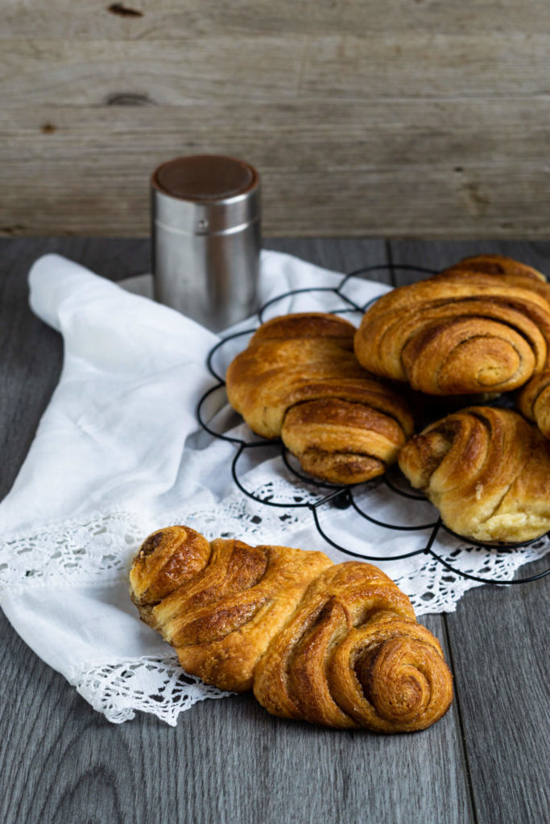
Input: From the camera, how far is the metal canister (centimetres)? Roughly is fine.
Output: roughly 75 cm
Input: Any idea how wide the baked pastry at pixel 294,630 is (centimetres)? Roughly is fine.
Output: roughly 7 cm
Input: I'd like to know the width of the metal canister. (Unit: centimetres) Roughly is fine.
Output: roughly 6 cm
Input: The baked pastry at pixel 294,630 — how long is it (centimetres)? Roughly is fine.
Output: roughly 14 cm
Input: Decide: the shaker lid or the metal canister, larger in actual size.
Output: the metal canister
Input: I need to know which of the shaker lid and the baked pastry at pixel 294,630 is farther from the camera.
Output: the shaker lid
